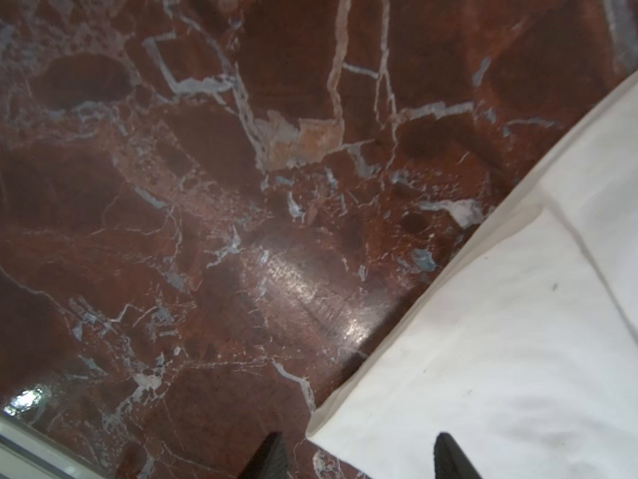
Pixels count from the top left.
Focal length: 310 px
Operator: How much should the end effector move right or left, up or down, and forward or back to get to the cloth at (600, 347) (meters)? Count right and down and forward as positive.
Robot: (0.102, -0.003, 0.043)
